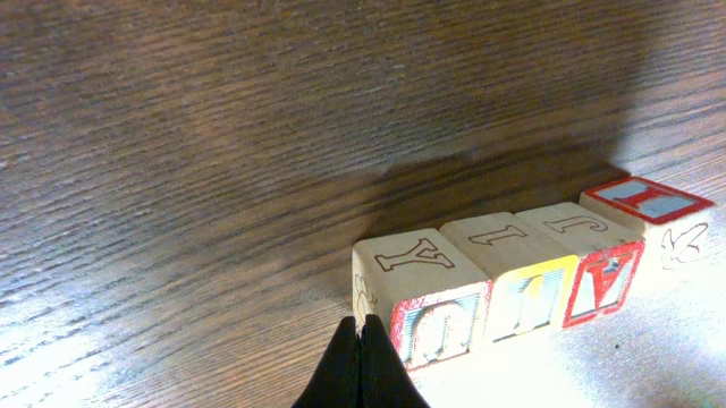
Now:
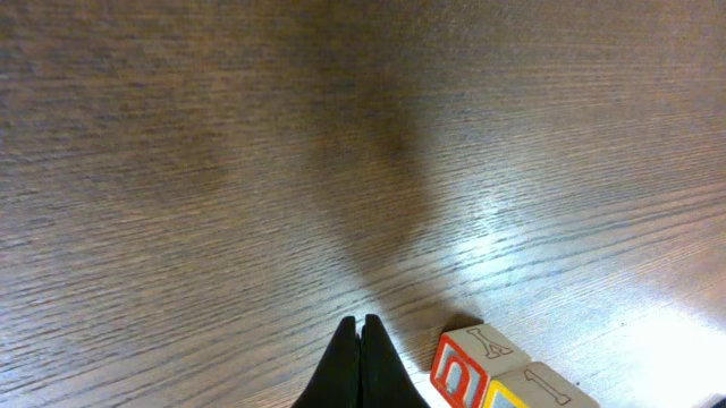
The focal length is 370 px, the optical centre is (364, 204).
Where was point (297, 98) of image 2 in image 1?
out of view
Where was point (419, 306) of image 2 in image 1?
[324, 265]
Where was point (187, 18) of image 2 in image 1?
out of view
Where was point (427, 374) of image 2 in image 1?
hidden
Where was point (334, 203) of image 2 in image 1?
[101, 115]
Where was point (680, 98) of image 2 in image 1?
out of view
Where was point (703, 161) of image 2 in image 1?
out of view
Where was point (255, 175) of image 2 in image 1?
out of view
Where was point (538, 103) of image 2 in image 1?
out of view
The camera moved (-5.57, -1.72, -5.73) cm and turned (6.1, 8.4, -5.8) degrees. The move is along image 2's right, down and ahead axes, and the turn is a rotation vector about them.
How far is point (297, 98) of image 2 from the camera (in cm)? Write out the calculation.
In image 1: out of view, so can't triangulate
Estimated depth ≈ 11.2 cm
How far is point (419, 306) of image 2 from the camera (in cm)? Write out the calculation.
In image 1: (324, 265)
Lens distortion: small
Without the rotation = (324, 265) rotated by (-6.1, -8.4, 5.8) degrees = (258, 301)
Shift in x = 258 − 419 = -161 px
Pixels from centre = 258 − 364 = -106 px
Depth = (focal length × move right − pixels from centre × move ahead) / shift = (370 × (-5.57) − (-106) × (-5.73)) / (-161) = (-2060.9 − 607.38) / (-161) = -2668.28 / (-161) = 16.6 cm
